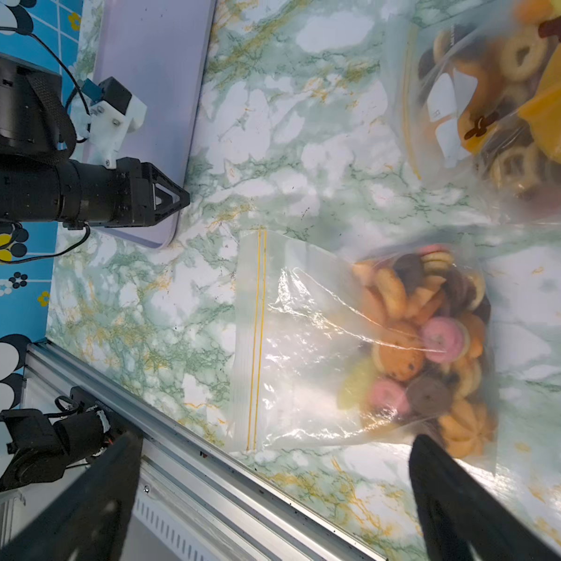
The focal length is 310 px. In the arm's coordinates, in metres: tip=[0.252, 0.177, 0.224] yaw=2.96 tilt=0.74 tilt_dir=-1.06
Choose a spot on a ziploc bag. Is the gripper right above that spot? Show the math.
Ziploc bag: pixel (364, 357)
Where the gripper would land: (385, 359)
Error right in the picture: about -0.022 m
Error up in the picture: about -0.003 m
Picture right, in the arm's axes = (cos(yaw), sin(yaw)) = (cos(2.96), sin(2.96)) = (-0.984, 0.181)
Picture up, in the arm's axes = (-sin(yaw), cos(yaw)) = (-0.181, -0.984)
Move = error right * picture right + error up * picture up = -0.022 * (-0.984, 0.181) + (-0.003) * (-0.181, -0.984) = (0.022, -0.001) m
Goal = tip + move = (0.252, 0.177) + (0.022, -0.001) = (0.274, 0.176) m
Distance to move = sqrt(0.022^2 + (-0.001)^2) = 0.022 m
Lined up (within 0.02 m)? 0.022 >= 0.02, so no
